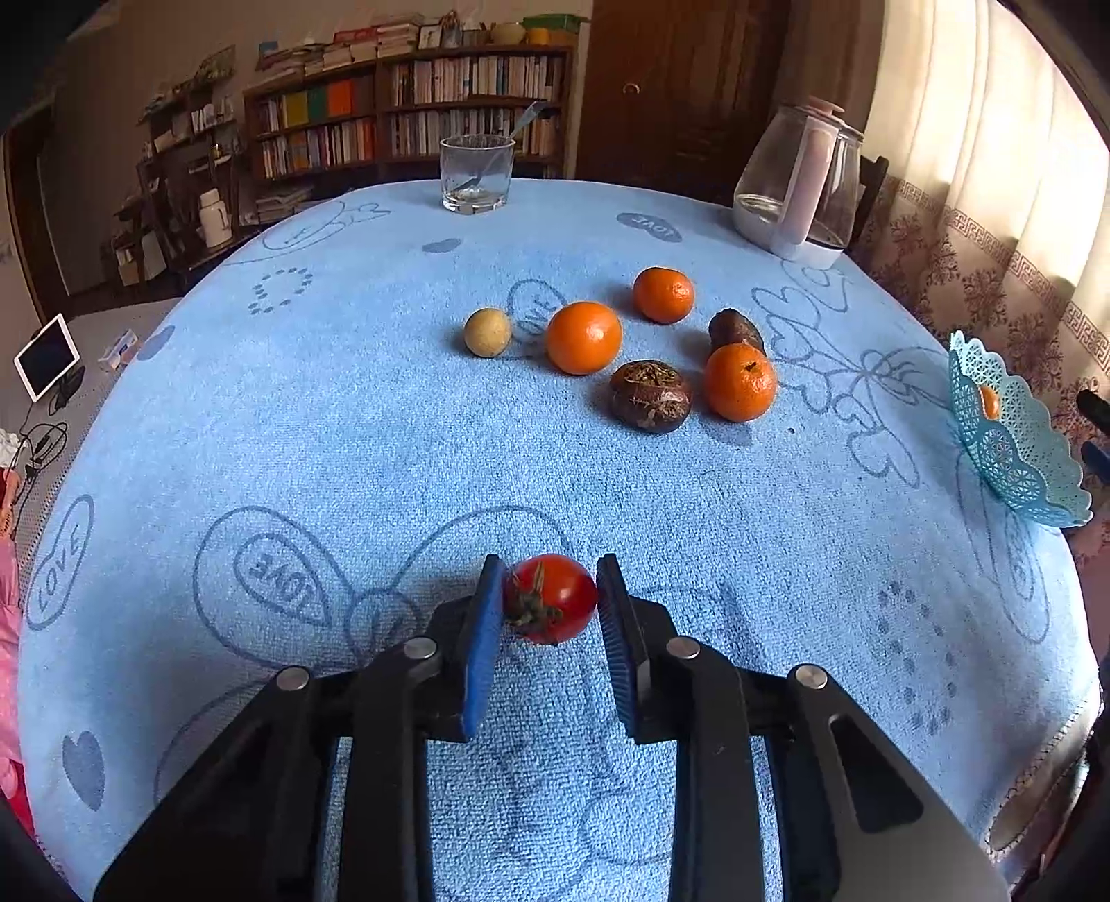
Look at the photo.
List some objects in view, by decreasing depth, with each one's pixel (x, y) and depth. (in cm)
- clear drinking glass: [476, 170], 34.2 cm
- glass pitcher: [796, 197], 30.4 cm
- brown mushroom: [728, 326], 21.8 cm
- small yellow fruit: [488, 332], 20.7 cm
- brown mushroom: [651, 396], 18.2 cm

